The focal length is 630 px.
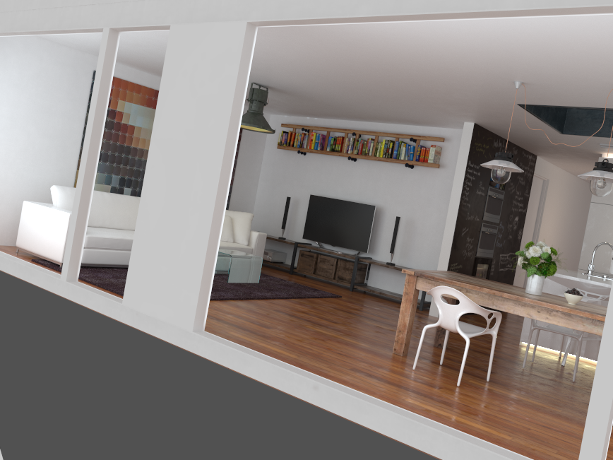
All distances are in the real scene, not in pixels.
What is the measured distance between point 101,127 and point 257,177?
559 cm

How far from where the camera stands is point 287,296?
7.35 metres

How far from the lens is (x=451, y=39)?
449 centimetres

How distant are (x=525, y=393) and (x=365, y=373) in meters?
1.29

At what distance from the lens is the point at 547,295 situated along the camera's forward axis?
17.5 feet

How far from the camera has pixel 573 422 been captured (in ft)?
13.9

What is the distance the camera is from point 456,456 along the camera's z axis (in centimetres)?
312

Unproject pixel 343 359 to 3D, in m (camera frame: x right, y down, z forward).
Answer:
(0.29, 1.01, 4.89)

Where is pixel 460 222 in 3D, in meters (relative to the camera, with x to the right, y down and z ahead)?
(1.98, -0.09, 7.97)

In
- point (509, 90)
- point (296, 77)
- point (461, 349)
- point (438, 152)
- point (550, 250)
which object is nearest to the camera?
point (550, 250)

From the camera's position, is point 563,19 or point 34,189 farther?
point 34,189

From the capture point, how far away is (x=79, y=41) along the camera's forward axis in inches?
286

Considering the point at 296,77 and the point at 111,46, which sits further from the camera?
the point at 296,77

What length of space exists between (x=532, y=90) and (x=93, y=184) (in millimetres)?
3905

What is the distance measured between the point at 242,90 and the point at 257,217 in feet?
21.5

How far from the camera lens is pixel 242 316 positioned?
5.88 metres

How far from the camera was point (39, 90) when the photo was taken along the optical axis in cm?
758

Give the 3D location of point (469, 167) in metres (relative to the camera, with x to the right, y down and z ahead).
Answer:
(2.07, -0.80, 7.90)

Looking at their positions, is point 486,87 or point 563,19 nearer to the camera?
point 563,19

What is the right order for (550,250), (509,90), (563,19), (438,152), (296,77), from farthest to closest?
(438,152) > (296,77) > (509,90) > (550,250) > (563,19)

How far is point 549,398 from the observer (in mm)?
4766

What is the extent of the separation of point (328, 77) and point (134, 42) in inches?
83.2

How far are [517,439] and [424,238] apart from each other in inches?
204
